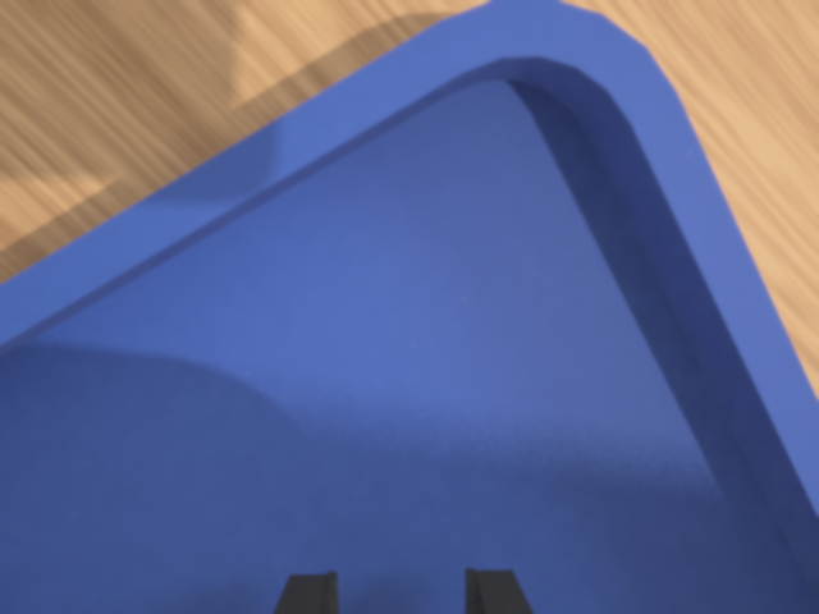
Operator: If the end effector should aim straight at the spot at (63,163), what in-plane move is needed? In millimeters, please.
Robot: Left: 63 millimetres, up: 80 millimetres.
Operator: For the tool to point directly at the spot at (672,312), does it move up or down in the camera picture?
Robot: Up.
Operator: Relative to the gripper's current aim, how far over and up or down is the spot at (51,527)? In millimeters, please.
Robot: Left: 72 millimetres, up: 6 millimetres.
Operator: Compute the lateral displacement of the spot at (672,312) from the center of the fingertips. In millimeters, please.
Robot: Right: 52 millimetres.
Operator: Tell me the distance from the camera to the spot at (672,312). In millimeters, please.
Robot: 121 millimetres.
